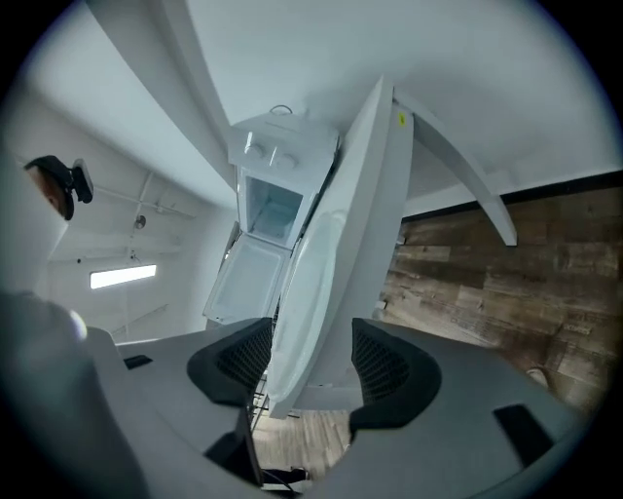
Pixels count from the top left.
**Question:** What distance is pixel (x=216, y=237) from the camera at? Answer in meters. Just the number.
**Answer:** 3.074

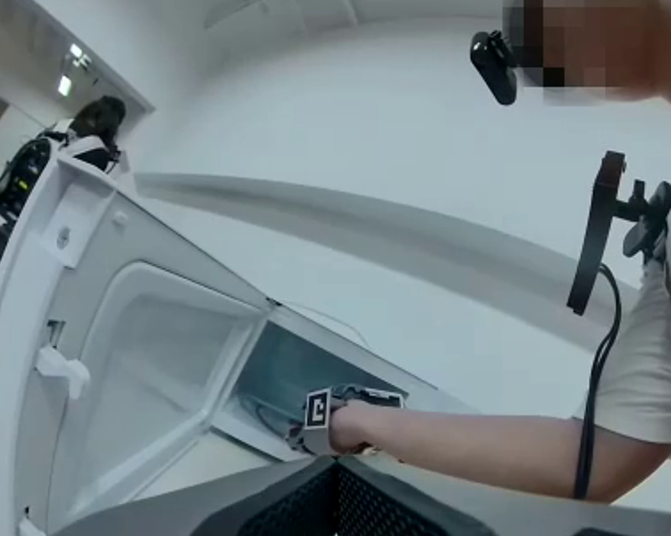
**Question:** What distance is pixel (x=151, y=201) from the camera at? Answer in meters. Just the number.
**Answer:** 2.066

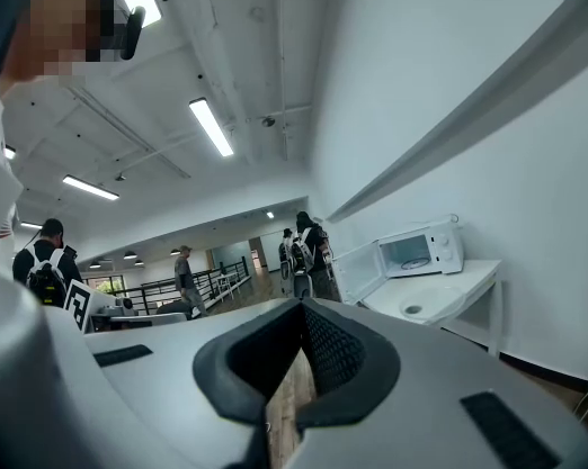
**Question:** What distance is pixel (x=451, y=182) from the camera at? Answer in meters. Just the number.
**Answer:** 0.756

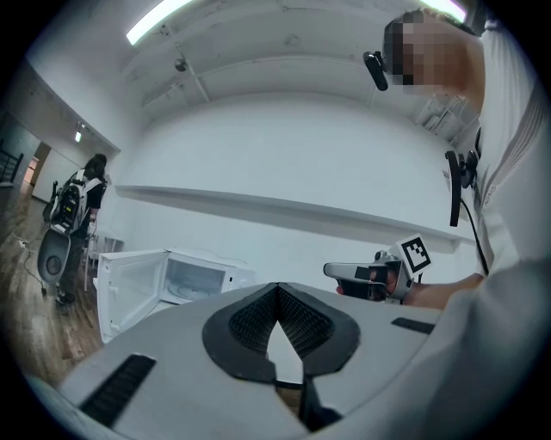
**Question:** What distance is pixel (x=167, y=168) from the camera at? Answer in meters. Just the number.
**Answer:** 1.169

